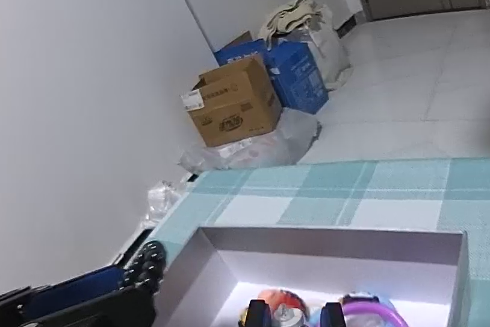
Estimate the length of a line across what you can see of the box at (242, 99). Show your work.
Real size ≈ 28.7 cm
Edge pixels: (192, 120), (272, 88)
Size in the image = √((272 - 192)² + (120 - 88)²) = 86 px
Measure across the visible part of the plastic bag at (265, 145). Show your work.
Real size ≈ 44.4 cm
Edge pixels: (199, 173), (318, 123)
Size in the image = √((318 - 199)² + (173 - 123)²) = 129 px
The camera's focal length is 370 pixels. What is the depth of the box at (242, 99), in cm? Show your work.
Depth = focal length · real size / size in the image = 370 · 28.7 / 86 = 123.5 cm
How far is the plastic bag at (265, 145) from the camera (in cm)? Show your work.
Depth = focal length · real size / size in the image = 370 · 44.4 / 129 = 127.3 cm
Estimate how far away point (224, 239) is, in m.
0.257
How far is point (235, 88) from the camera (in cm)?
110.8
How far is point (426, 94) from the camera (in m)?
1.271
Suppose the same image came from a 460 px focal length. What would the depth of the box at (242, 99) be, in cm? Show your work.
Depth = focal length · real size / size in the image = 460 · 28.7 / 86 = 153.5 cm
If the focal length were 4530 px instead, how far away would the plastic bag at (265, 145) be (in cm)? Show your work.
Depth = focal length · real size / size in the image = 4530 · 44.4 / 129 = 1559.2 cm
